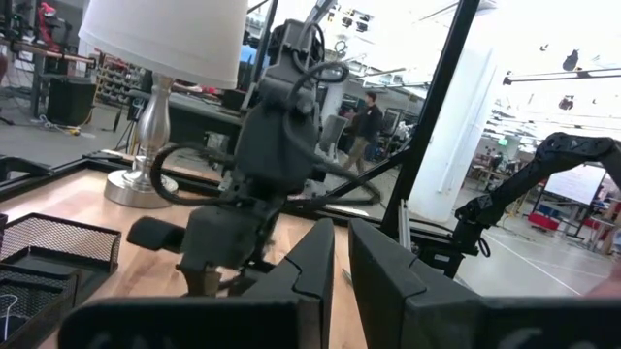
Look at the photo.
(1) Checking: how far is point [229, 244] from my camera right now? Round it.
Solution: 10 inches
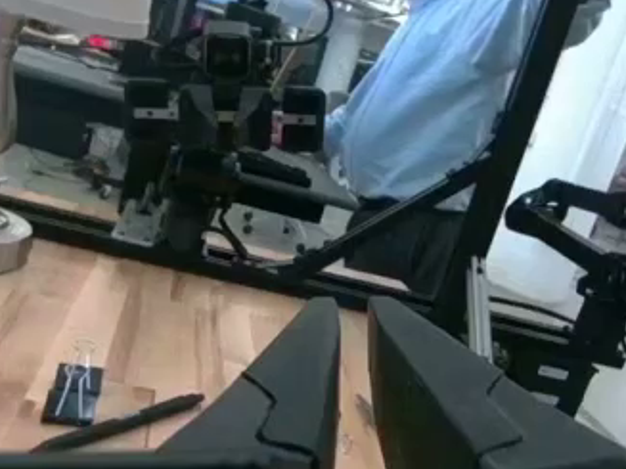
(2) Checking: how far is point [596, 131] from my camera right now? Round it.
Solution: 161 inches
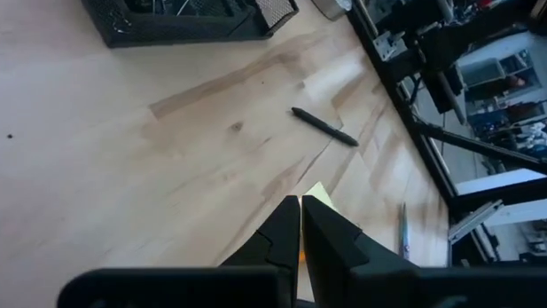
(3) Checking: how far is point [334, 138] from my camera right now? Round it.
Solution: 15 inches
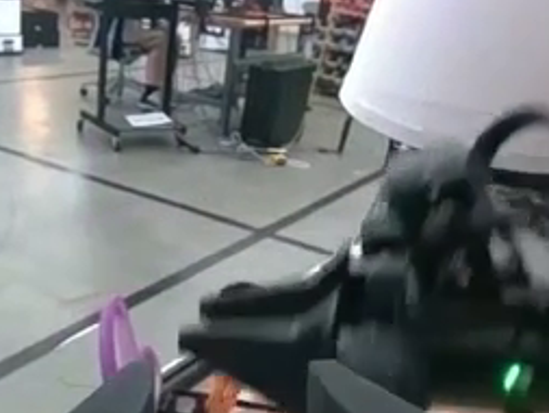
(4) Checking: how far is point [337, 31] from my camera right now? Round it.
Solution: 217 inches
